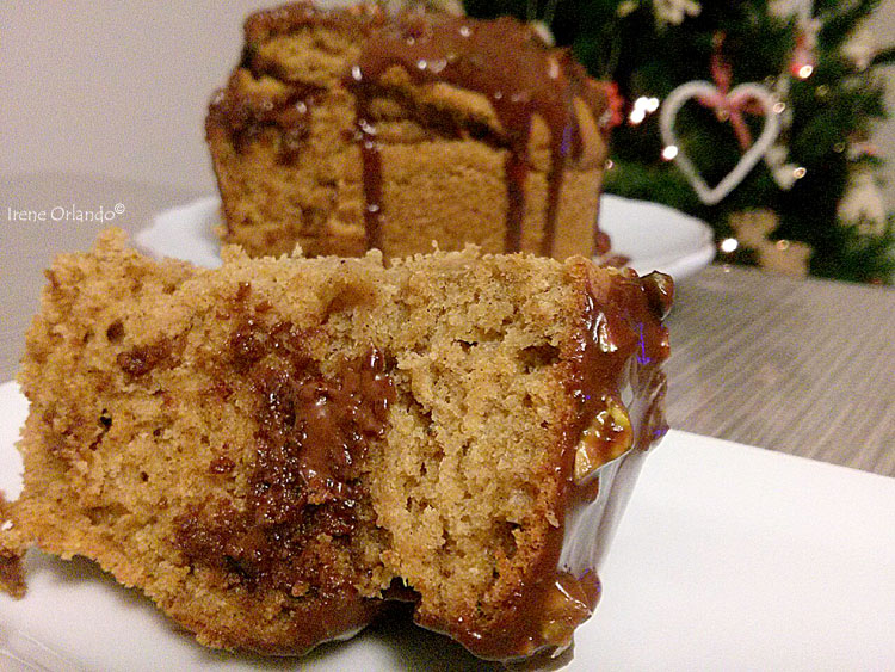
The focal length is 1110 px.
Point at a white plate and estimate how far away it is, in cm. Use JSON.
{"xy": [618, 219], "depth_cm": 58.0}
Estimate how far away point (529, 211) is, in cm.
47.1
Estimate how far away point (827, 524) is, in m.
0.300
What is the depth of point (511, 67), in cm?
44.5
